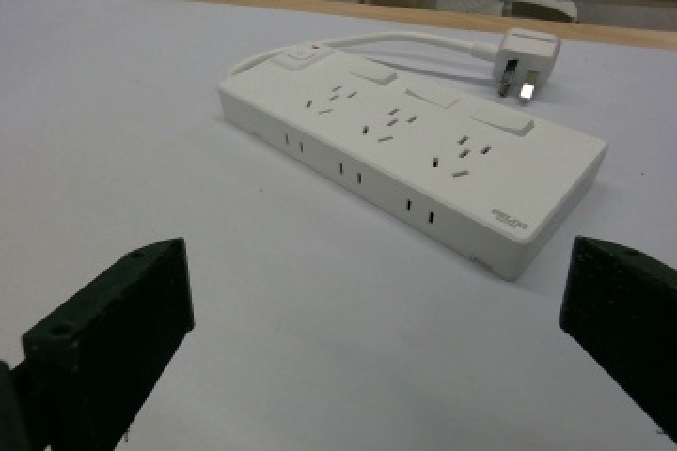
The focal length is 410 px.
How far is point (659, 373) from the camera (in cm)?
7.1
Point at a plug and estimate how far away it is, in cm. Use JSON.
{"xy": [527, 53], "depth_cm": 25.4}
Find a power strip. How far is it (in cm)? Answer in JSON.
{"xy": [476, 171], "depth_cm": 18.6}
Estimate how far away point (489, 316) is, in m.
0.161
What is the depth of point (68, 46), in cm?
39.9
